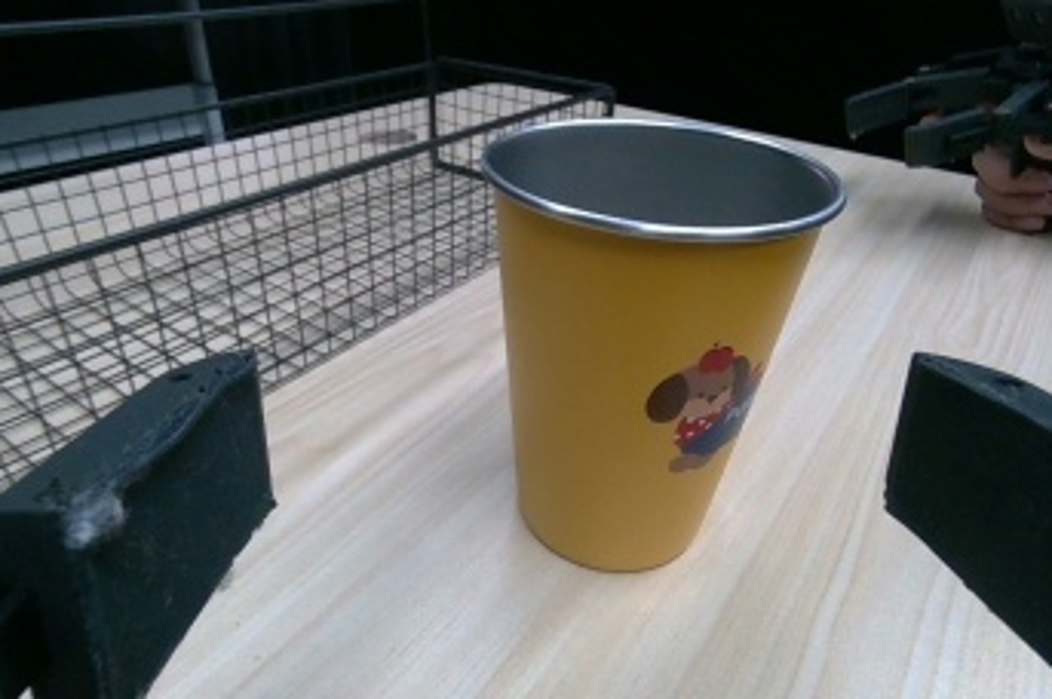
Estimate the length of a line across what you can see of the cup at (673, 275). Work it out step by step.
Real span ≈ 11.8 cm
Edge pixels: (657, 123), (700, 523)
Span in pixels = √((700 - 657)² + (523 - 123)²) = 402 px
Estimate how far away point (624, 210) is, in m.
0.20
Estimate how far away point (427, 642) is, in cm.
17.5
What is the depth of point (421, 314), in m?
0.32
